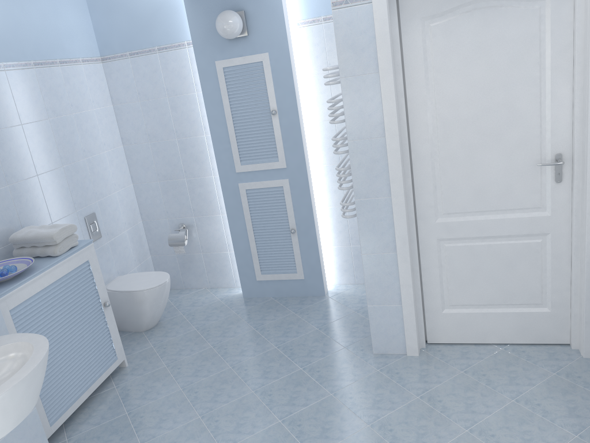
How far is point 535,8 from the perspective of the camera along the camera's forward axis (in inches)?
96.6

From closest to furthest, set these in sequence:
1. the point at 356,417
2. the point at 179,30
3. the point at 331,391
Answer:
the point at 356,417 → the point at 331,391 → the point at 179,30

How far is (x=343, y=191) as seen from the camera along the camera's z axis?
3.92 meters

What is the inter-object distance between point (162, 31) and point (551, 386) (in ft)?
11.4

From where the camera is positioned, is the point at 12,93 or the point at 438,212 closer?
the point at 438,212

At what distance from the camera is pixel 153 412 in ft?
9.66

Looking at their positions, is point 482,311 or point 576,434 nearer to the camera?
point 576,434

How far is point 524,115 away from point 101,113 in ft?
10.0

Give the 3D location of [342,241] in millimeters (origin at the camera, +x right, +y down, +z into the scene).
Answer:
(378, 158, 4061)

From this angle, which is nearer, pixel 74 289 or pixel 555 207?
pixel 555 207

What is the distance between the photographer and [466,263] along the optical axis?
2.95m

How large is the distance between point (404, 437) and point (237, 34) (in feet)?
8.61

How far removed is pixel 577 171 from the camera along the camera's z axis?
8.53 feet

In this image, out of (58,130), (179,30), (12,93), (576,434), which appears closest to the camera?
(576,434)

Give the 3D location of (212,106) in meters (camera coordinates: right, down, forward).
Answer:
(-0.61, -0.84, 3.75)

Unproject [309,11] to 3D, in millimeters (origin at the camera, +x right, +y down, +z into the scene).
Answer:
(98, -1462, 3558)

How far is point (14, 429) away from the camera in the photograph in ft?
8.05

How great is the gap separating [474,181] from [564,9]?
3.02ft

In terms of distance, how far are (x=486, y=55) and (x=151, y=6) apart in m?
2.52

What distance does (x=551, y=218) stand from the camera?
9.02ft

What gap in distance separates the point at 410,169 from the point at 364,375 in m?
1.22

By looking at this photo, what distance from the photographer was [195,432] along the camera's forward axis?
2.72 meters

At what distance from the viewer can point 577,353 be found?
2.87 meters
